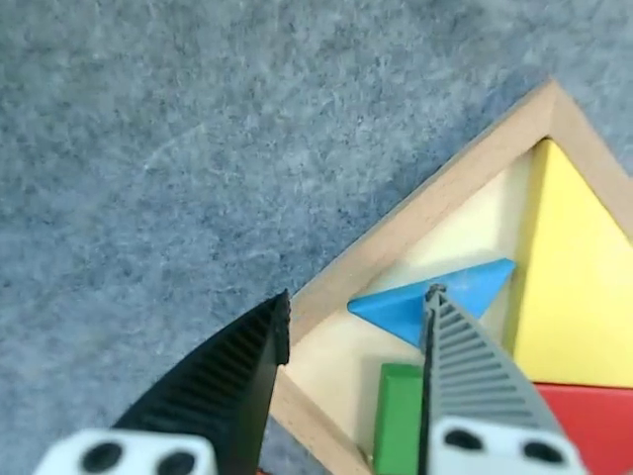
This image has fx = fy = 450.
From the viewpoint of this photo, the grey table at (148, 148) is 12.7 cm away.
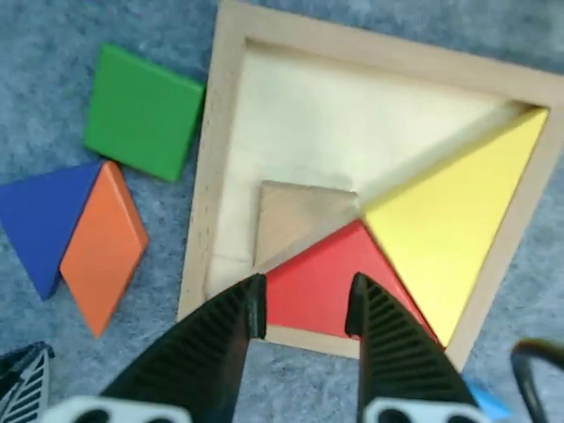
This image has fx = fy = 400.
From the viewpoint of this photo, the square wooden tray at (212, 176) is 14.1 cm away.
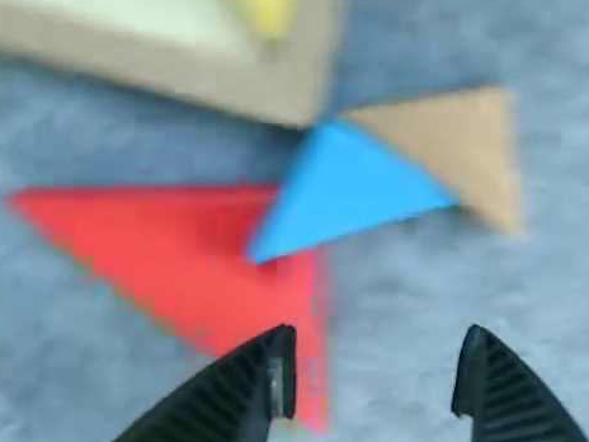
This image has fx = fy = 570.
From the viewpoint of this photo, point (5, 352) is 15.8 cm away.
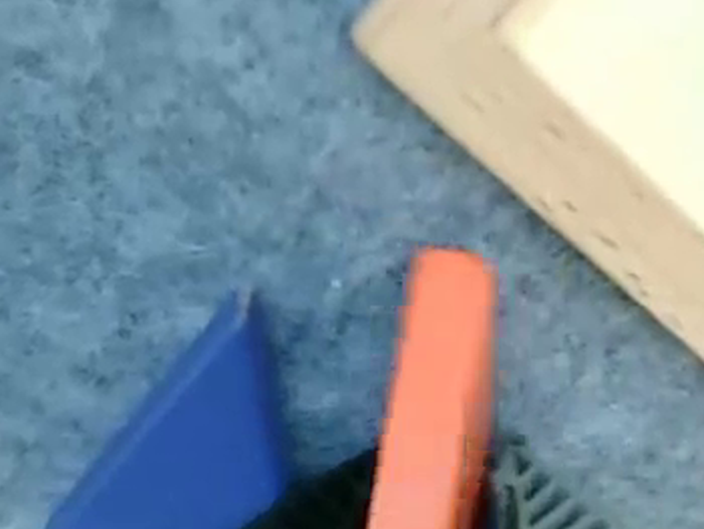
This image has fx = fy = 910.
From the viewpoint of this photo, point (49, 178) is 10.1 cm away.
